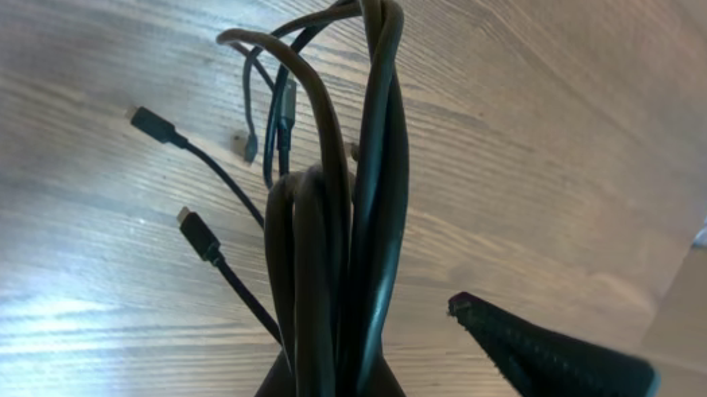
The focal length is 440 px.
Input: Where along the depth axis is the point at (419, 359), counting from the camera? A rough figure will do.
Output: 57 centimeters
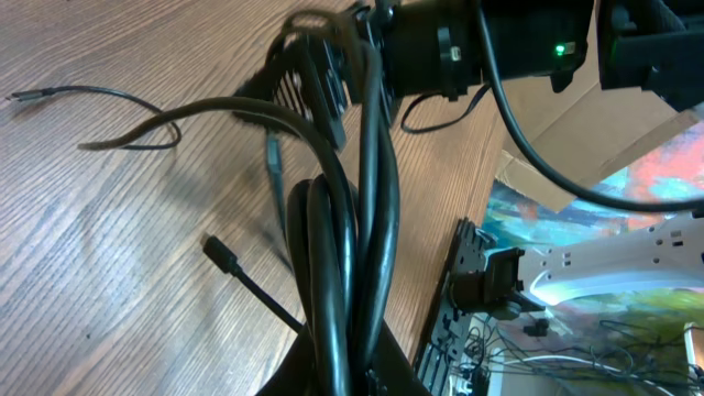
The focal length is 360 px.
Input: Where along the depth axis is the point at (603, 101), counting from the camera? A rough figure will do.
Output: 83 centimeters
